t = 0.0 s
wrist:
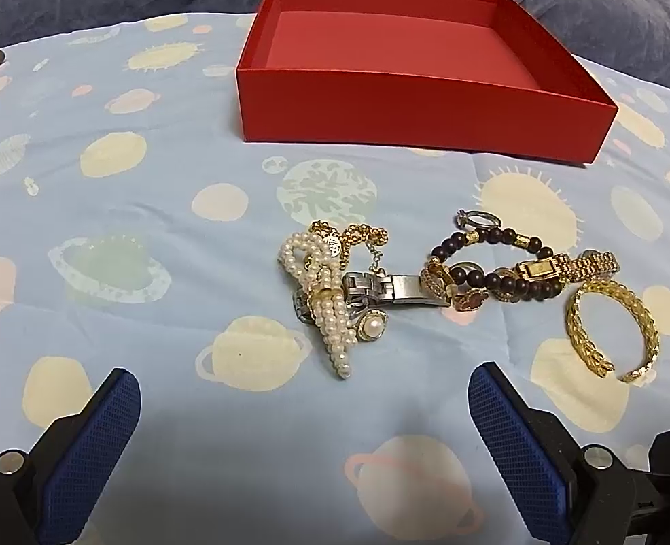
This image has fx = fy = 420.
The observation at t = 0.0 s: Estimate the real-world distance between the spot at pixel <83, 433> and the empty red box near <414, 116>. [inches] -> 8.7
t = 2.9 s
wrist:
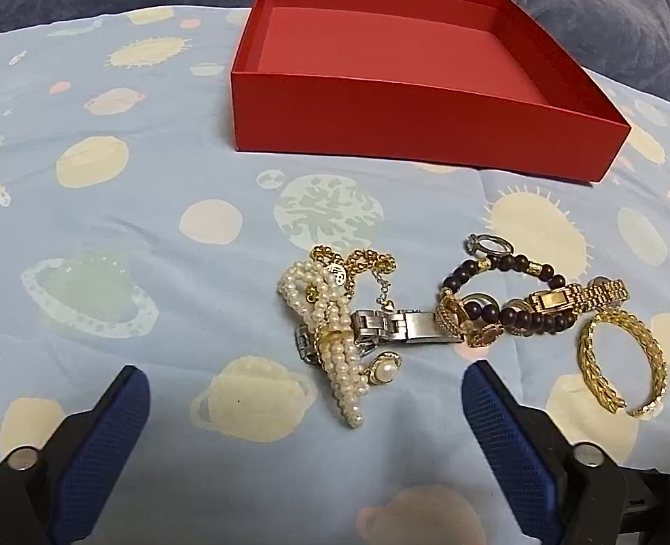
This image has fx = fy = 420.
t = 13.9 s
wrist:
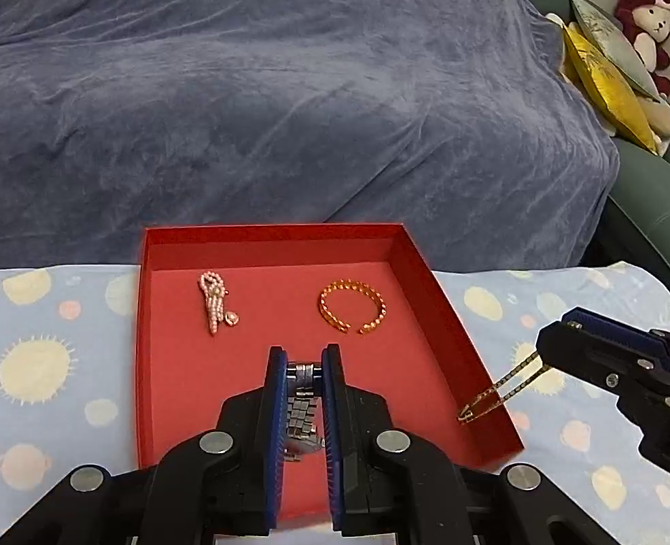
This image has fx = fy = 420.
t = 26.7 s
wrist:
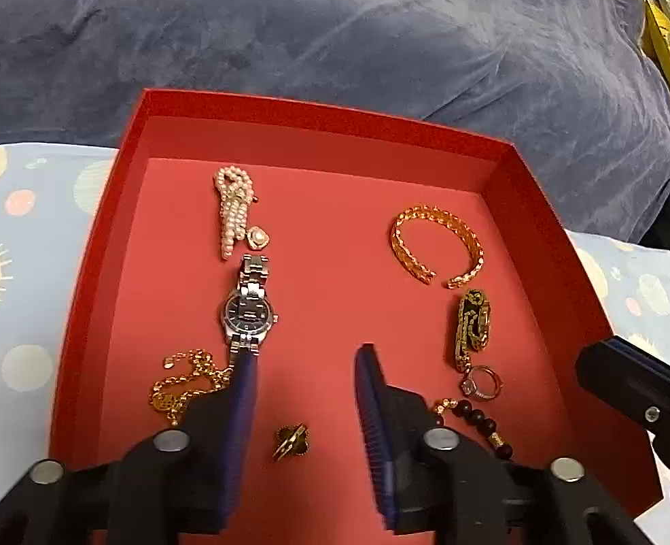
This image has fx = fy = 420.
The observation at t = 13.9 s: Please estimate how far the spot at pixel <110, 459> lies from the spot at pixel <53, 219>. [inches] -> 24.9
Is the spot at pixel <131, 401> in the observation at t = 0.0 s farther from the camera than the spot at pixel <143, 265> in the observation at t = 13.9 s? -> Nope.
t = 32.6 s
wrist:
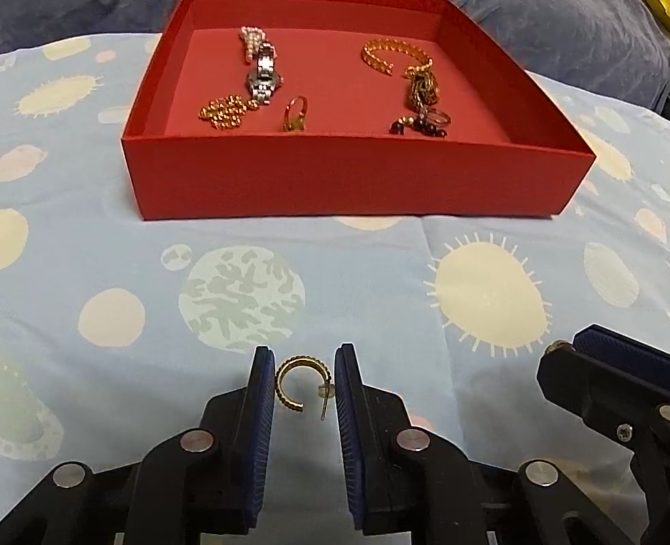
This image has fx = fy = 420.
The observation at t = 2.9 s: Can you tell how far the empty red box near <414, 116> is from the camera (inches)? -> 8.1
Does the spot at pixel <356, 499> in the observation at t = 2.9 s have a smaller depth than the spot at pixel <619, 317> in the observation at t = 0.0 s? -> Yep.
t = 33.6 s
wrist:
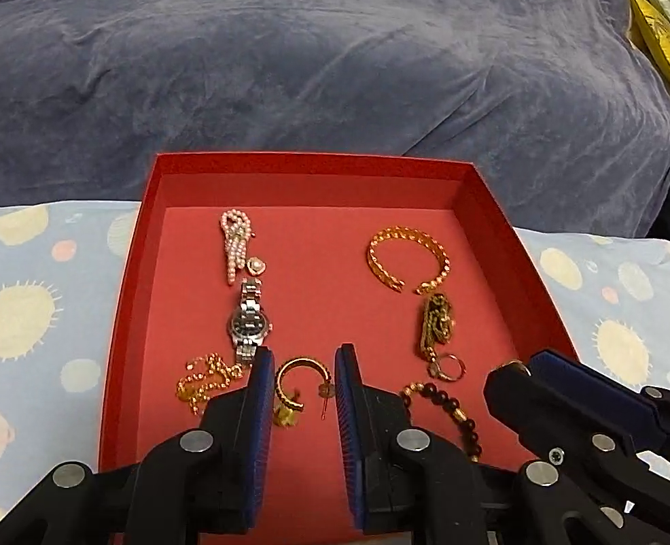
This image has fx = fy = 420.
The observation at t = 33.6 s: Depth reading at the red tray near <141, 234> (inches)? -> 8.9
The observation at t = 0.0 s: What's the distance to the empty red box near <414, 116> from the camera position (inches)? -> 9.0
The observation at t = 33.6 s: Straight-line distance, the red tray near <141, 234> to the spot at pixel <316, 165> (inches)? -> 5.1
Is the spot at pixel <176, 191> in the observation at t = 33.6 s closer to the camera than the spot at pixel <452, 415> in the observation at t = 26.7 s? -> Nope.
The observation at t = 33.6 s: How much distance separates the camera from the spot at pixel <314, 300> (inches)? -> 10.4
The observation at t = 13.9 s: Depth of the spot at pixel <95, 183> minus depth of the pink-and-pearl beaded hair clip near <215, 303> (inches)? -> 13.1
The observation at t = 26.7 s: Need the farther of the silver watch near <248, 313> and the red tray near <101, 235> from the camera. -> silver watch
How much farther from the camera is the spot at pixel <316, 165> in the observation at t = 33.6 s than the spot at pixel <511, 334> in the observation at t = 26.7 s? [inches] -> 2.5
